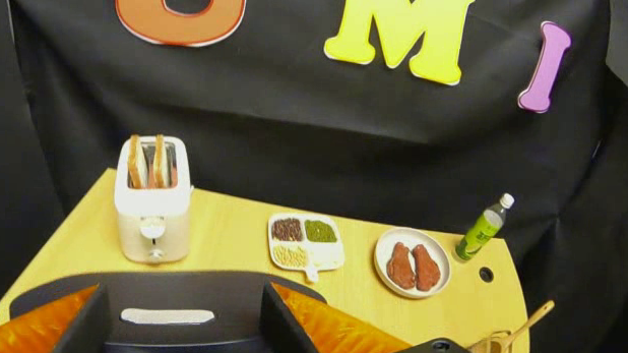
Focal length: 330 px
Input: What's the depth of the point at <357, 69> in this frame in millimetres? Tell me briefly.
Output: Roughly 665 millimetres.
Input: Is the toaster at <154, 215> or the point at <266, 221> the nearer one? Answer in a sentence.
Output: The toaster at <154, 215> is the nearer one.
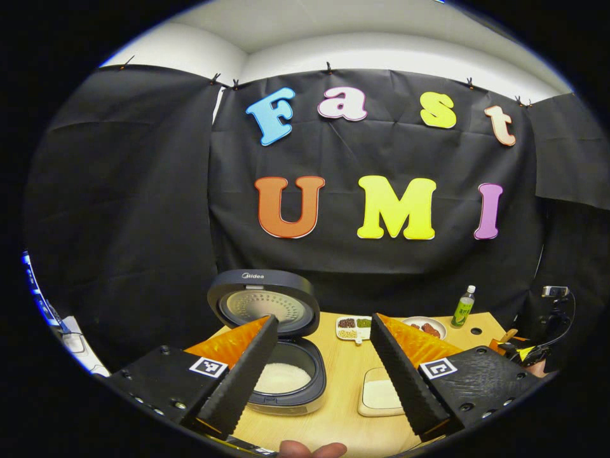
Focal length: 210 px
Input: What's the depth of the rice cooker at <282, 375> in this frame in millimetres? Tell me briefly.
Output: Roughly 386 millimetres.
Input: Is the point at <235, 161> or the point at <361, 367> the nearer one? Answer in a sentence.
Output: The point at <361, 367> is the nearer one.
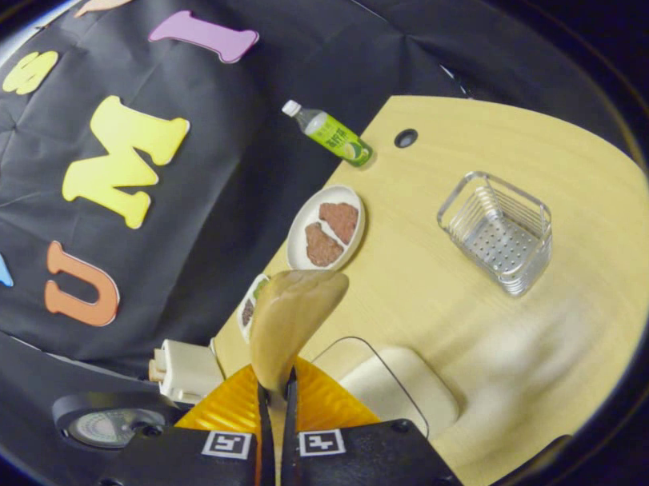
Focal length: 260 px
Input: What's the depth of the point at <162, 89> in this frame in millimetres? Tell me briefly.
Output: Roughly 441 millimetres.
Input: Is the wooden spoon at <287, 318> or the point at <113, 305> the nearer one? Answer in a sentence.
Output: The wooden spoon at <287, 318> is the nearer one.
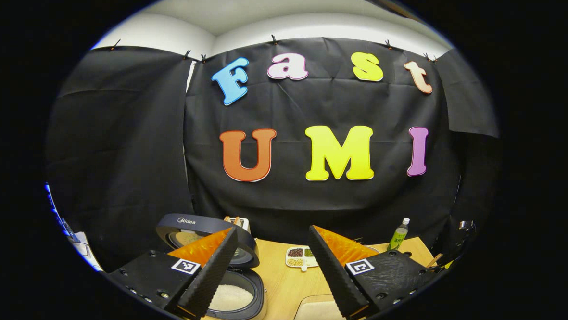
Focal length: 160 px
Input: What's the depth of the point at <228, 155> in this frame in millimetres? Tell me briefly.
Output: Roughly 795 millimetres.
